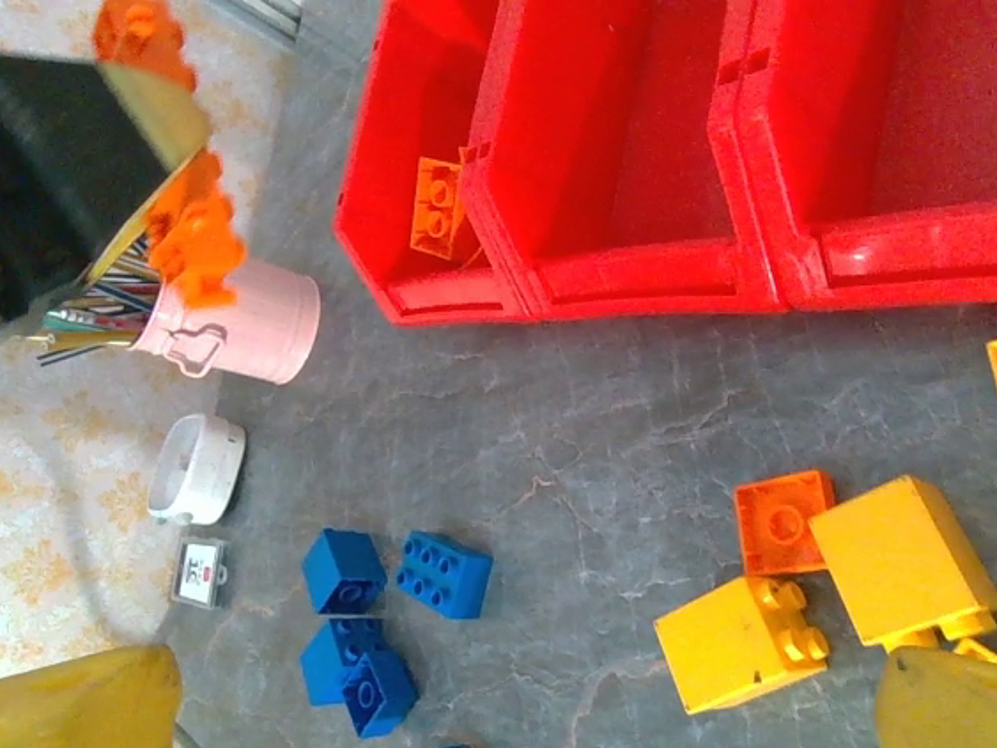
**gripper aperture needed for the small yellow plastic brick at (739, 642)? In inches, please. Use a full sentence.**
The estimated width of the small yellow plastic brick at (739, 642) is 1.8 inches.

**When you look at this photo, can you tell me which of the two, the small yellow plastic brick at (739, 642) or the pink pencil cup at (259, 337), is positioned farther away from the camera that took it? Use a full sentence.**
Of the small yellow plastic brick at (739, 642) and the pink pencil cup at (259, 337), the more remote from the camera is the pink pencil cup.

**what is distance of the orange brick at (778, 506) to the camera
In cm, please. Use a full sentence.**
The camera is separated from the orange brick at (778, 506) by 23.7 centimeters.

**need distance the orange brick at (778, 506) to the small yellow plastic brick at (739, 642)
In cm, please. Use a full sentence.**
In the real scene, the orange brick at (778, 506) and the small yellow plastic brick at (739, 642) are separated by 5.0 centimeters, point to point.

